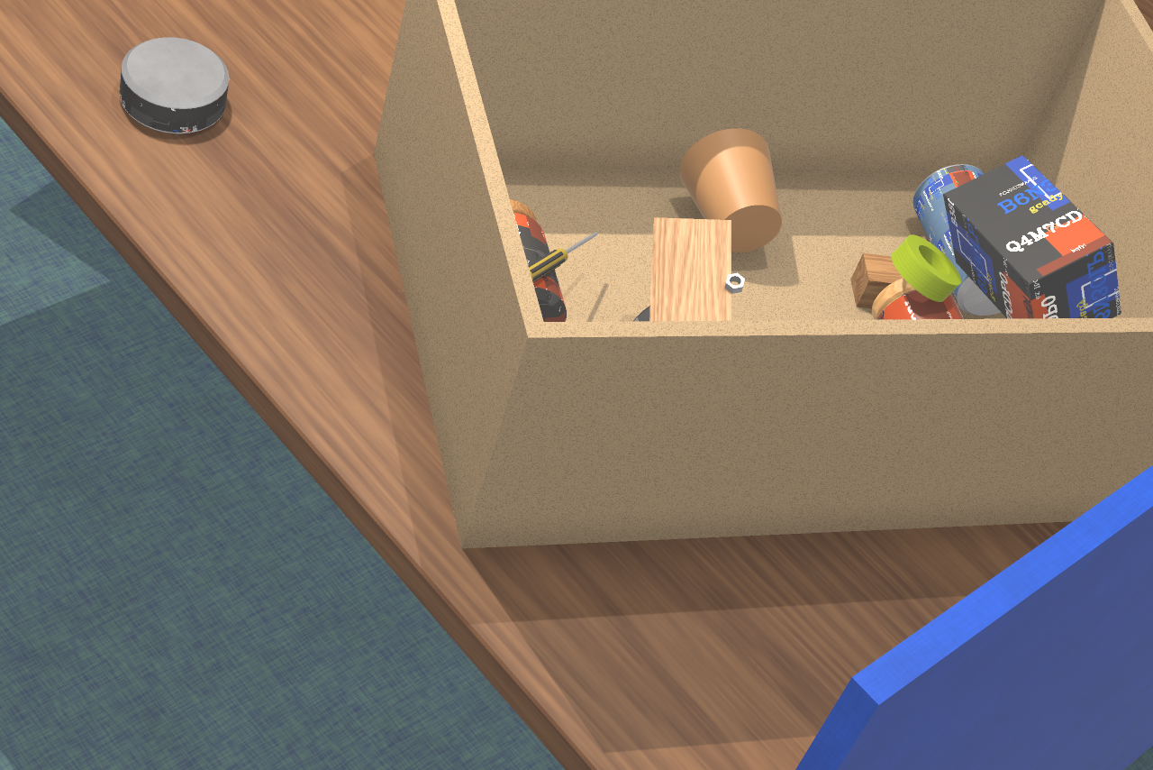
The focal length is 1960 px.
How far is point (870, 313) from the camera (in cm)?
161.8
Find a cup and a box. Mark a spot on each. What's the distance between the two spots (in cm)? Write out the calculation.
Cup: pixel (734, 185), depth ≈ 158.3 cm
Box: pixel (1031, 246), depth ≈ 147.9 cm
Gap across the image ≈ 22.3 cm
Depth gap = 158.3 - 147.9 = 10.4 cm
Distance = √(gap across the image² + depth gap²) = √(22.3² + 10.4²) = 24.6 cm
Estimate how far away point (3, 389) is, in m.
2.27
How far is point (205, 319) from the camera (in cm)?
144.9
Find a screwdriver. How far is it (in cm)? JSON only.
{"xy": [553, 260], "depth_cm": 145.6}
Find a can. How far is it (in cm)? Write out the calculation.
Pixel: (174, 85)
Opposite edges: (121, 80), (227, 90)
Apparent span = √((227 - 121)² + (90 - 80)²) = 106 px
Physical span ≈ 8.3 cm
Depth = focal length · physical span / apparent span = 1960 · 8.3 / 106 = 153.5 cm
